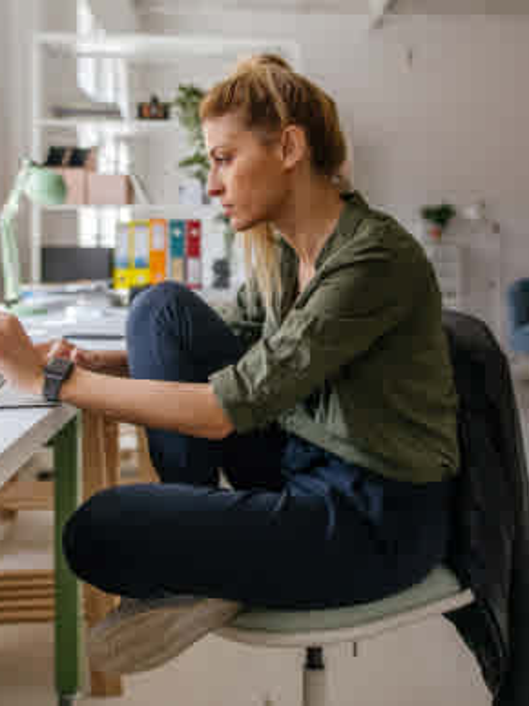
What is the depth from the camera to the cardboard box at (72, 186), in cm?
361.1
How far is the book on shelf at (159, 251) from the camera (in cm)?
367.8
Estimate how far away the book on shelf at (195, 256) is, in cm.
371.3
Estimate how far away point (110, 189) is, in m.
3.678
